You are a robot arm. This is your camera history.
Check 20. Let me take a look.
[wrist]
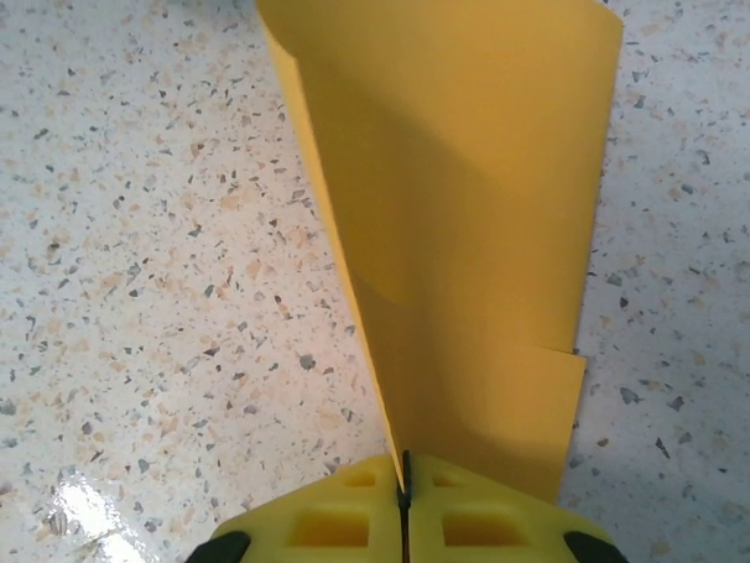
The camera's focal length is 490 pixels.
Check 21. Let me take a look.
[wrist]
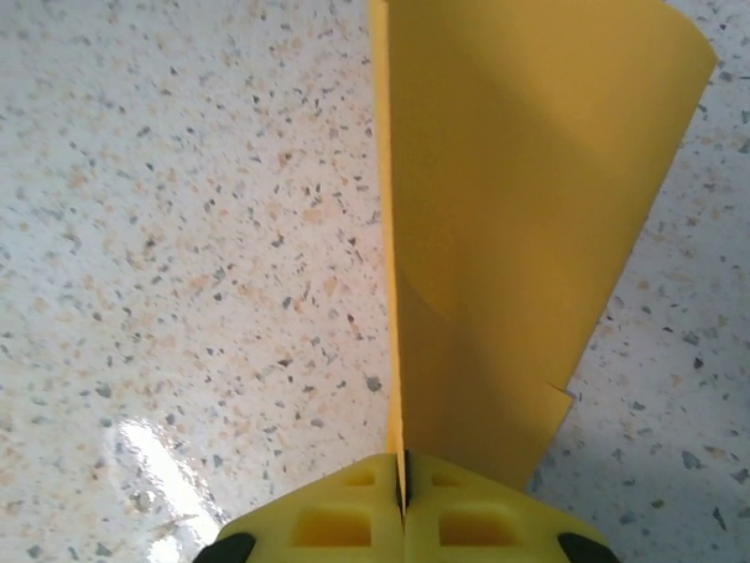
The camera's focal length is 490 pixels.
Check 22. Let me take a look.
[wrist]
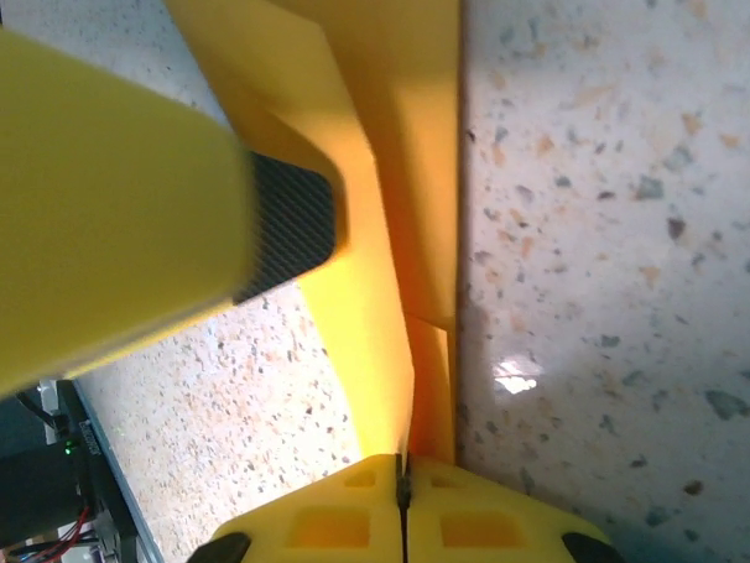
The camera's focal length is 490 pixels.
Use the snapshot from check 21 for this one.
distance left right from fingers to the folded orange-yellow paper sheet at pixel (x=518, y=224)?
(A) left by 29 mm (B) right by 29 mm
(B) right by 29 mm
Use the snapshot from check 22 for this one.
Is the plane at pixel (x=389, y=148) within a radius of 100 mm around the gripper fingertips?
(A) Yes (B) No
(A) Yes
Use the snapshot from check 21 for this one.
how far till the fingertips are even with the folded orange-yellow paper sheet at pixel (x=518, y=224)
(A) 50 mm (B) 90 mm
(A) 50 mm
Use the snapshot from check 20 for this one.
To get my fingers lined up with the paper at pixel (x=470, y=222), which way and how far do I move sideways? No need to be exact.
Right by 16 mm.
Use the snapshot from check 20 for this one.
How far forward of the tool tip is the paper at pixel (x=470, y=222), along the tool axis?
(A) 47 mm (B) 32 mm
(A) 47 mm
